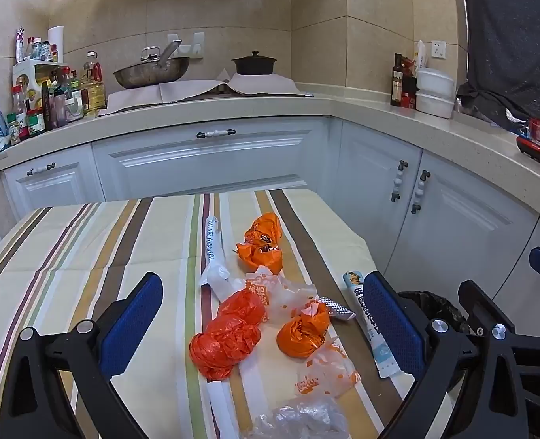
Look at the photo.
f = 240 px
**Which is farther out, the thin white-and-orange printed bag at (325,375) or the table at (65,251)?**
The table is further away.

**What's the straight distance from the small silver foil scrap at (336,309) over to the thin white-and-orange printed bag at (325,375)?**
I'd say 8.1 centimetres.

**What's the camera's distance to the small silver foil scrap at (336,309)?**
23.8 centimetres, roughly.

